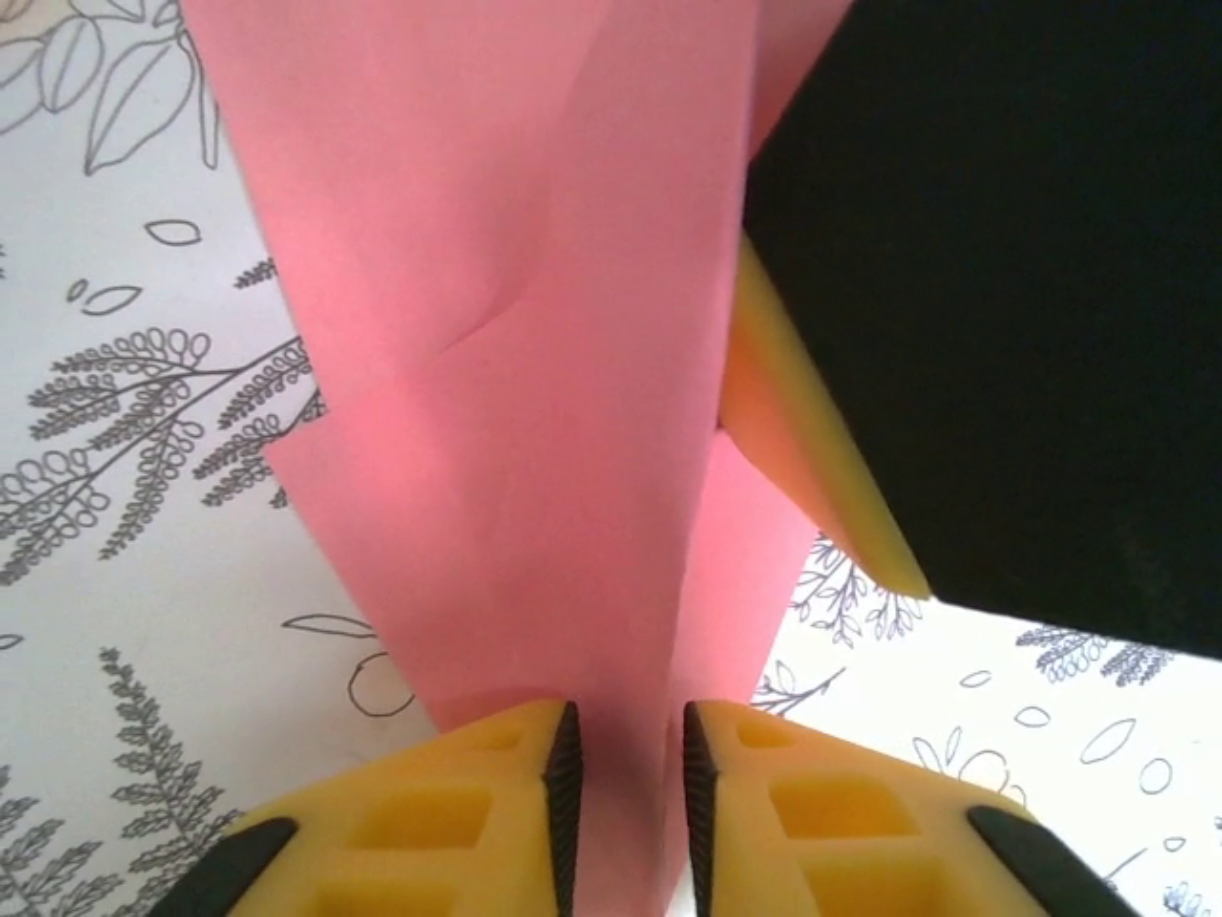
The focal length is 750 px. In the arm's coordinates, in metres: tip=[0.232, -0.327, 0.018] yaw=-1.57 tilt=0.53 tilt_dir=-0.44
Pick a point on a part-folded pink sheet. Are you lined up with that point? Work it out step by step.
Part-folded pink sheet: pixel (493, 186)
Going straight down, the gripper lands at: (631, 731)
Gap right in the picture ≈ -0.017 m
Gap up in the picture ≈ 0.068 m
Picture right, in the arm's axes = (cos(yaw), sin(yaw)) = (cos(-1.57), sin(-1.57)) = (0.001, -1.000)
Picture up, in the arm's axes = (-sin(yaw), cos(yaw)) = (1.000, 0.001)
Move = gap right × picture right + gap up × picture up = -0.017 × (0.001, -1.000) + 0.068 × (1.000, 0.001) = (0.068, 0.017) m
Goal = tip + move = (0.232, -0.327) + (0.068, 0.017) = (0.300, -0.310) m
Length of the move = √(0.068² + 0.017²) = 0.070 m
Lined up (within 0.02 m)? 0.070 ≥ 0.02, so no
